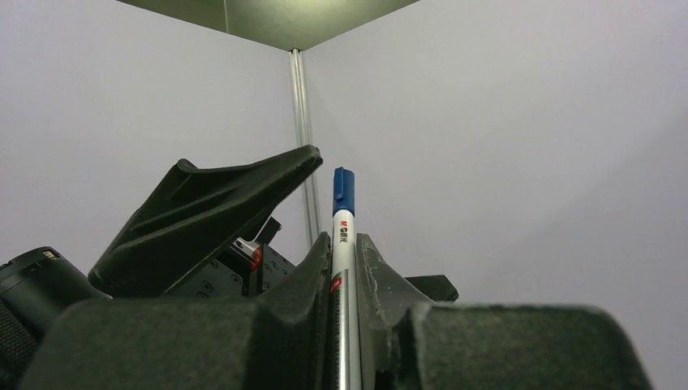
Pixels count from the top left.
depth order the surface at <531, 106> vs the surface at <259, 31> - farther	the surface at <259, 31>
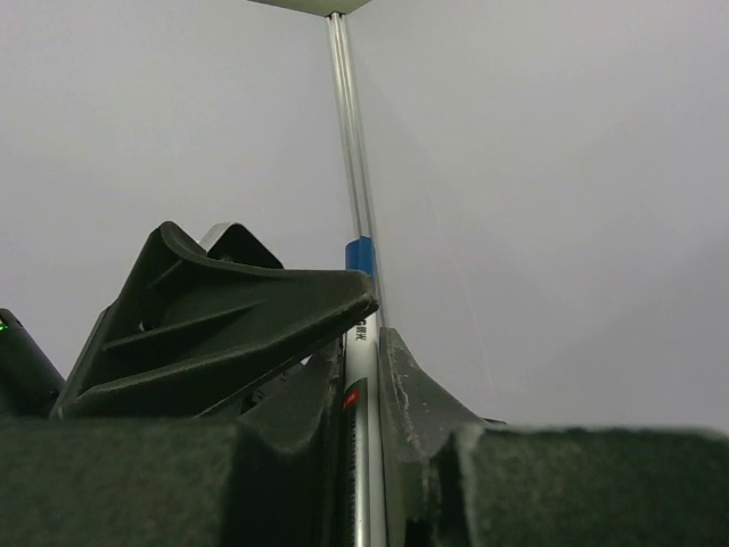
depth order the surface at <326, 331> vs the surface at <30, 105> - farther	the surface at <30, 105>
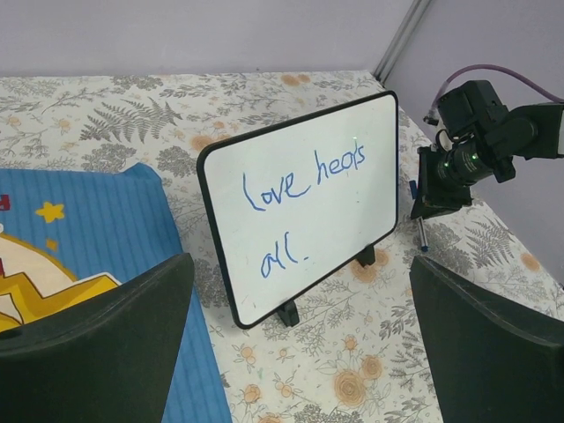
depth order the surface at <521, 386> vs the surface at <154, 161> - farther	the surface at <154, 161>
